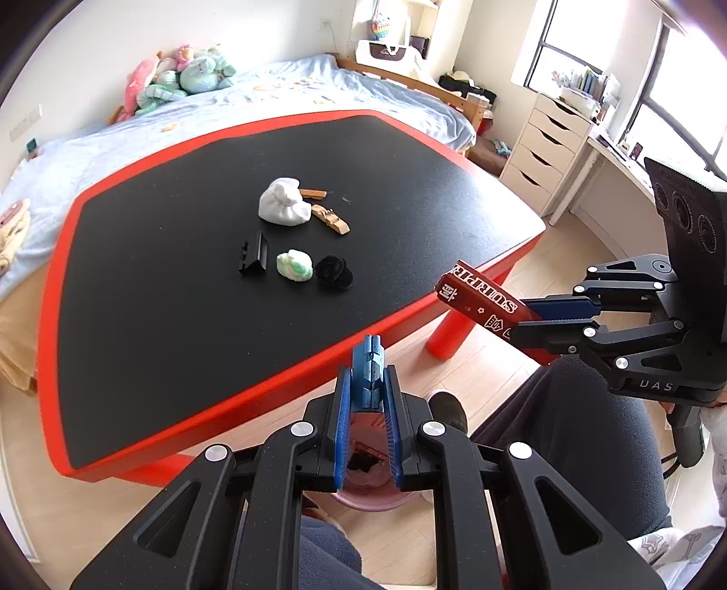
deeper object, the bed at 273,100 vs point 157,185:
The bed at 273,100.
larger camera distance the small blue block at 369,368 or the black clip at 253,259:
The black clip.
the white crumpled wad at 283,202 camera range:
257 mm.
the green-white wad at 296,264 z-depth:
231 mm.
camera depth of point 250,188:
316 mm.
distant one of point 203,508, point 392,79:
Point 392,79.
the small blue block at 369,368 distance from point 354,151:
405 mm.
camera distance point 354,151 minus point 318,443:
330 mm.
